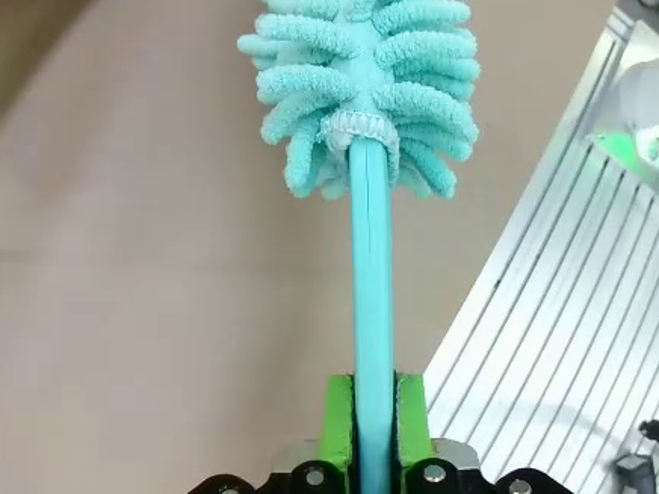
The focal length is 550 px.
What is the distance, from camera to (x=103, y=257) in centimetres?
40.1

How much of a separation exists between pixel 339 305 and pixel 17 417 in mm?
278

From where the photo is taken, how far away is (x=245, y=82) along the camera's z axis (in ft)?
1.421

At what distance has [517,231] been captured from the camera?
61.5 cm

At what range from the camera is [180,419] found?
39.9 centimetres

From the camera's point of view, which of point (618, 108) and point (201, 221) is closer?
point (201, 221)

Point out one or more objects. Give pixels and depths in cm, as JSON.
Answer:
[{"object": "handle", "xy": [371, 287], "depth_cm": 12.7}]

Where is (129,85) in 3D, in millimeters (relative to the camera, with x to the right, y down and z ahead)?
(-165, -132, 417)

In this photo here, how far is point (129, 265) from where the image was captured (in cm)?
40.4

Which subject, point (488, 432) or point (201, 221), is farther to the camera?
point (488, 432)

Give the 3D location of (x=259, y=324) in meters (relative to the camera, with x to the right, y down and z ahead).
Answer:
(-0.054, 0.059, 0.416)

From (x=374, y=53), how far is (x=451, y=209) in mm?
334

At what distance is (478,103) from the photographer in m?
0.467

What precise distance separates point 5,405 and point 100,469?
0.093 metres

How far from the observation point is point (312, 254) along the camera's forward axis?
0.428m

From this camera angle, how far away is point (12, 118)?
1.303 feet

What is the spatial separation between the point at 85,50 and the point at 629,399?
2.395 feet

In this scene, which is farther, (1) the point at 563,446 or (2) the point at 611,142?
(2) the point at 611,142
